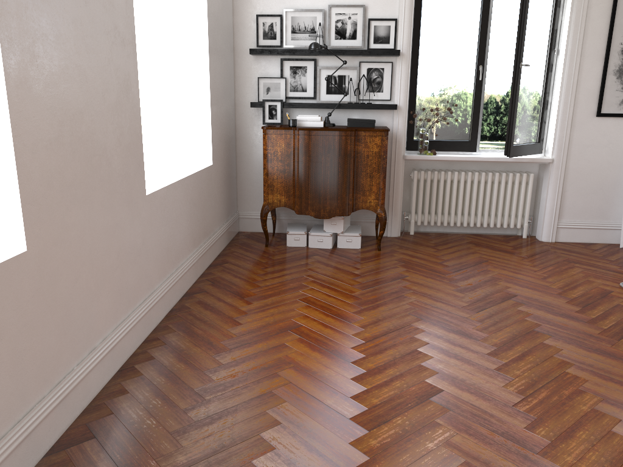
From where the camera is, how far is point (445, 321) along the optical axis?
12.3 feet

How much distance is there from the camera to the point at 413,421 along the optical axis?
257 centimetres

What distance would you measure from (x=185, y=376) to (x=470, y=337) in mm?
1804

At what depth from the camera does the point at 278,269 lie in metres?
4.82

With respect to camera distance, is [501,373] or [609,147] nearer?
[501,373]

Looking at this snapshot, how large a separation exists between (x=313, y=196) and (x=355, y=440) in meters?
3.16

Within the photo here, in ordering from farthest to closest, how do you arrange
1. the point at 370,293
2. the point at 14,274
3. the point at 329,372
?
the point at 370,293, the point at 329,372, the point at 14,274

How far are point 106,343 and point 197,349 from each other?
1.91ft

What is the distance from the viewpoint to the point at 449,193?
597 cm

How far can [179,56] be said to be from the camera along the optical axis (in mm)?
4712

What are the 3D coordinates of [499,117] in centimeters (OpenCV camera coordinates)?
(306, -208, 879)

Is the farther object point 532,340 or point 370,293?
point 370,293

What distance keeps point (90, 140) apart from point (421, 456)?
2.12m

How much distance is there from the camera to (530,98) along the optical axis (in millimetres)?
5519

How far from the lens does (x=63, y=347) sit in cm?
244

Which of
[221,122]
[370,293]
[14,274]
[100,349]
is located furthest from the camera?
[221,122]

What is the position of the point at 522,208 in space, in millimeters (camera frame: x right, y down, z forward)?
(2333, -409, 5952)

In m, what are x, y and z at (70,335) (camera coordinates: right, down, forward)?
(-1.12, 0.42, 2.50)

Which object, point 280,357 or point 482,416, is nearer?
point 482,416

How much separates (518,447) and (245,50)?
4653 mm

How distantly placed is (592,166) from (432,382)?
3.90 m

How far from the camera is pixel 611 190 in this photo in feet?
18.7

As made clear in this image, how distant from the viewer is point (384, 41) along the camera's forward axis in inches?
215
